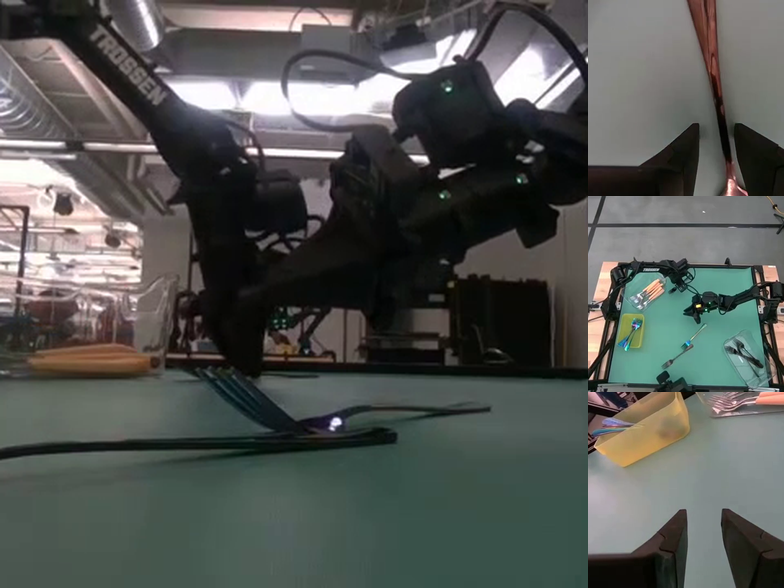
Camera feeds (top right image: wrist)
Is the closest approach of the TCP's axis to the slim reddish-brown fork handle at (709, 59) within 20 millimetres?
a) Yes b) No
b)
